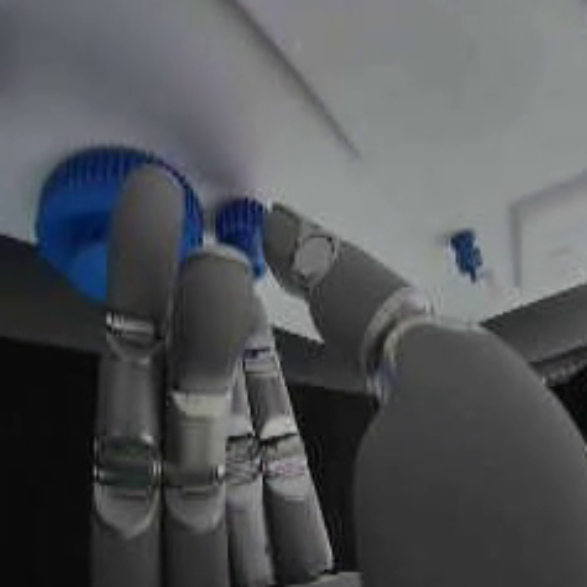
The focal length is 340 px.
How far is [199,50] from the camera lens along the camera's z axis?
7.8 cm

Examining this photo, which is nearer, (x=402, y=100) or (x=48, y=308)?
(x=402, y=100)

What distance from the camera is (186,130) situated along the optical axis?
98mm

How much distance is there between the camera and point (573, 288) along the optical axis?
0.249 m

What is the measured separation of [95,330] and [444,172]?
0.211 m

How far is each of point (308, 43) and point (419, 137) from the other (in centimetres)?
4.9

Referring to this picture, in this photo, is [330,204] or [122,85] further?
[330,204]

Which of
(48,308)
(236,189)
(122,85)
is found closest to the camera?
(122,85)

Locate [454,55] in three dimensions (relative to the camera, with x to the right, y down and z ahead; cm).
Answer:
(4.2, -5.5, 8.0)

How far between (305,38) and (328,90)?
0.016 meters

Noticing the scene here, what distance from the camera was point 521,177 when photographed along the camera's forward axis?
124mm

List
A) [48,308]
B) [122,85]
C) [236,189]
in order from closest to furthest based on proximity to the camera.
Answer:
[122,85]
[236,189]
[48,308]

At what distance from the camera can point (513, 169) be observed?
0.120 meters

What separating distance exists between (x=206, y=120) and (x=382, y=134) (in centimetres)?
5.5

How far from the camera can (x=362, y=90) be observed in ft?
0.298

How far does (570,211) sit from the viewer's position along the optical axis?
0.441ft

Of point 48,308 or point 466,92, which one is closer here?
point 466,92

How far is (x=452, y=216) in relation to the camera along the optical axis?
0.149 m

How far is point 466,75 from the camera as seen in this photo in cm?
8.5

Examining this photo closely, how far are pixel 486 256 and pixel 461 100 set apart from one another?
11.3 centimetres

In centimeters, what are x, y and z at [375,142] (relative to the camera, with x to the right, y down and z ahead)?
(2.6, -4.2, 10.9)

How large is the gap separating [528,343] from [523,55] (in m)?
0.439

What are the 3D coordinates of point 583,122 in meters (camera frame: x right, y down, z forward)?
(0.106, -0.060, 0.095)
